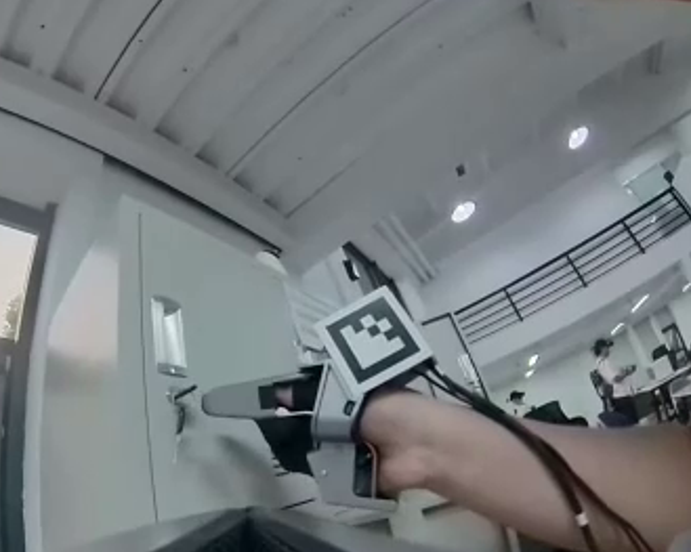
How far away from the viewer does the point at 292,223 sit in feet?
6.274

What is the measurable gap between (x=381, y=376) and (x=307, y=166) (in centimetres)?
167.4

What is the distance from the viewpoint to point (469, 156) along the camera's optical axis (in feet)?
5.432

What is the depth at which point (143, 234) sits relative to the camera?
37.8 centimetres

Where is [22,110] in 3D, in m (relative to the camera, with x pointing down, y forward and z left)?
(-0.677, 0.718, 1.021)

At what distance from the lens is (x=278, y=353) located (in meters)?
0.488

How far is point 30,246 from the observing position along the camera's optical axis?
2.684 feet

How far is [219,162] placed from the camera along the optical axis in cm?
150.4

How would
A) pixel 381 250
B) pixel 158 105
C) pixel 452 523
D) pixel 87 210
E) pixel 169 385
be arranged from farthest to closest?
pixel 381 250
pixel 158 105
pixel 87 210
pixel 452 523
pixel 169 385

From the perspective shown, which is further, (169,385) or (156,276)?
(156,276)

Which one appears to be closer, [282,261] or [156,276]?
[156,276]

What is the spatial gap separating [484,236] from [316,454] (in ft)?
24.276

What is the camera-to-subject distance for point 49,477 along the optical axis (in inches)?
10.78

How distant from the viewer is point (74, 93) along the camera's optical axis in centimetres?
90.6

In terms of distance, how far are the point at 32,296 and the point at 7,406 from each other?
0.376 m

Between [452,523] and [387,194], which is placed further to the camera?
[387,194]

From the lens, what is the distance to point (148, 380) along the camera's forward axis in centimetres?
25.7

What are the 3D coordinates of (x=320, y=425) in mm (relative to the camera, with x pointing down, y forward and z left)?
(103, 207, 14)

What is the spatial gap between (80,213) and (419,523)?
112.5cm

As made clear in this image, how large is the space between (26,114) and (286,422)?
4.397 feet

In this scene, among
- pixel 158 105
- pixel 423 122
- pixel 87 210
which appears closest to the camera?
pixel 87 210

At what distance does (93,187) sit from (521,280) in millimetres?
6980

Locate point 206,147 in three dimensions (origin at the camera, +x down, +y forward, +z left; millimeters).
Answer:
(-638, 1417, 612)
